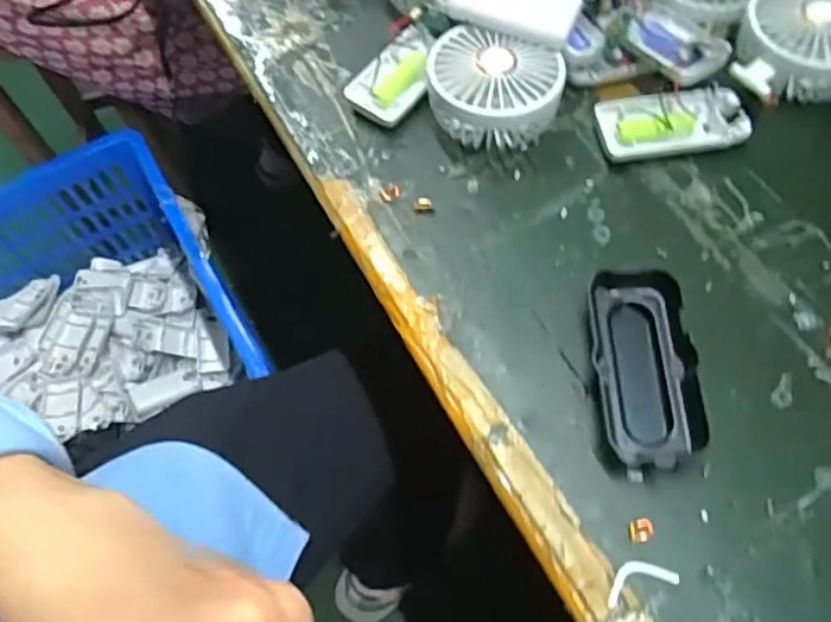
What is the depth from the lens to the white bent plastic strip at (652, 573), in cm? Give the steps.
Edges: (607, 601), (679, 574)
Actual size across the view: about 3.7 cm
Size in pixels = sqrt((679 - 607)^2 + (601 - 574)^2) = 77 px
Focal length: about 660 px
Distance from the camera = focal length * actual size / size in pixels = 660 * 3.7 / 77 = 31.7 cm
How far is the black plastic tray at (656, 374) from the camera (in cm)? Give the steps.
Edges: (603, 269), (641, 481)
Actual size across the view: about 11.7 cm
Size in pixels = sqrt((641 - 603)^2 + (481 - 269)^2) = 215 px
Distance from the camera = focal length * actual size / size in pixels = 660 * 11.7 / 215 = 35.9 cm
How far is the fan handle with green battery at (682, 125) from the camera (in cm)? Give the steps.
Edges: (597, 135), (747, 114)
Actual size across the view: about 9.9 cm
Size in pixels = sqrt((747 - 597)^2 + (135 - 114)^2) = 151 px
Distance from the camera = focal length * actual size / size in pixels = 660 * 9.9 / 151 = 43.3 cm
